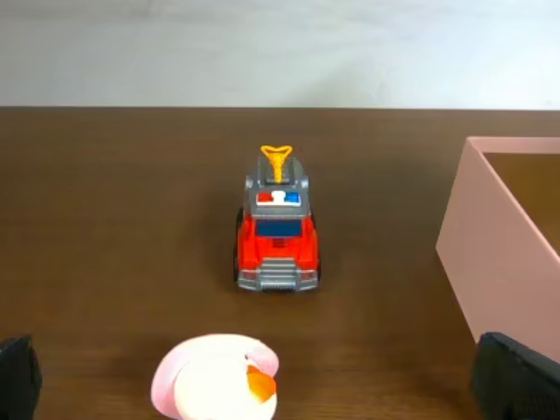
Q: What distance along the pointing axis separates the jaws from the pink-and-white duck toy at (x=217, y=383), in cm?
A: About 9.4 centimetres.
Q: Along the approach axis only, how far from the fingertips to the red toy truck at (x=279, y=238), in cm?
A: 20.7 centimetres.
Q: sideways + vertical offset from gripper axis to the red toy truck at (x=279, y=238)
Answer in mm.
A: It's 14 millimetres right and 96 millimetres down in the gripper's frame.
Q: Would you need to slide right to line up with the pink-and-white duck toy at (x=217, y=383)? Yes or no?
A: no
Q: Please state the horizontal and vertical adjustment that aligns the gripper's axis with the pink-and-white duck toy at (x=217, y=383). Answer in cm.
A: Shift 2.0 centimetres left and 11.3 centimetres down.
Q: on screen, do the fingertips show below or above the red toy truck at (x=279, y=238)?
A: The fingertips appear below the red toy truck at (x=279, y=238) in the photo.
